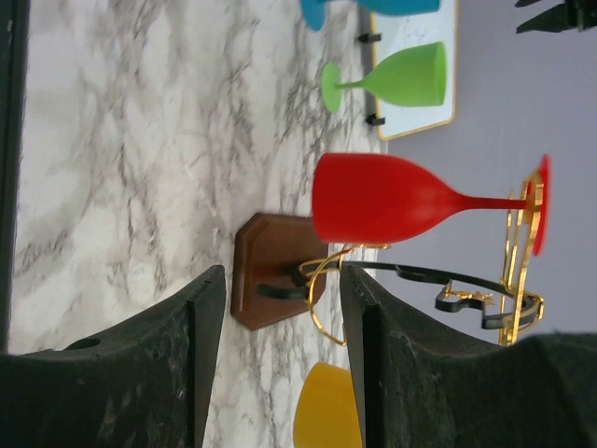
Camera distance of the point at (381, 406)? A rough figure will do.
9 cm
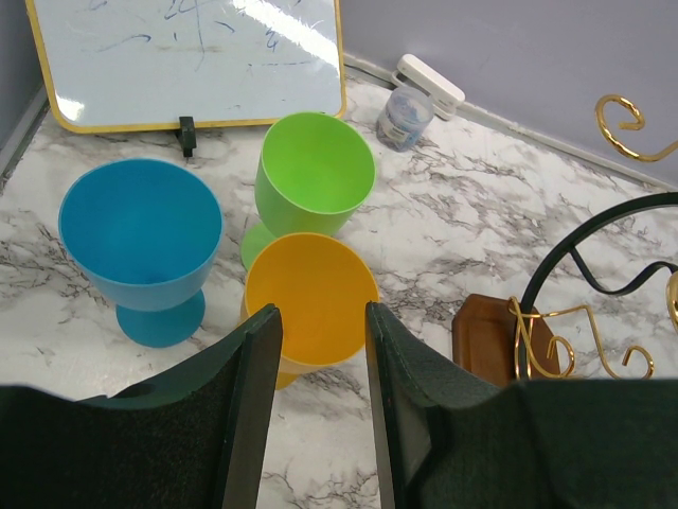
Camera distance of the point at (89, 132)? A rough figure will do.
38 cm
